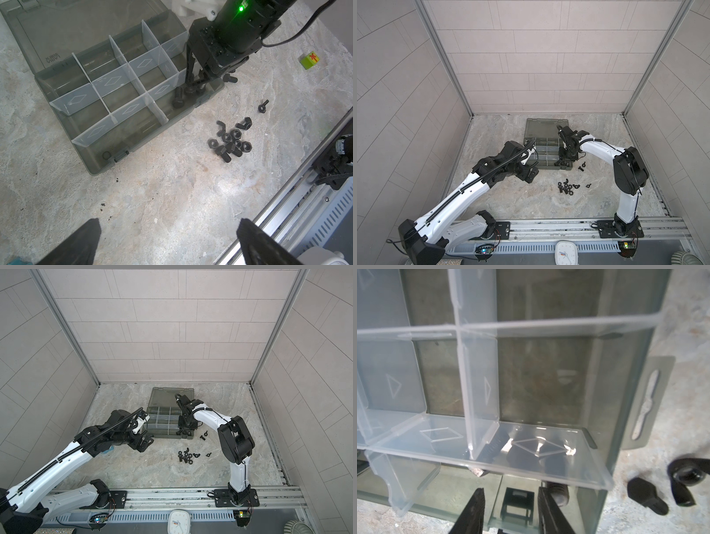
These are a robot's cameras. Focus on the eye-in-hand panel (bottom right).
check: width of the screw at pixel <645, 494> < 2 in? yes
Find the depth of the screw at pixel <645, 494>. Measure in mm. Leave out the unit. 124
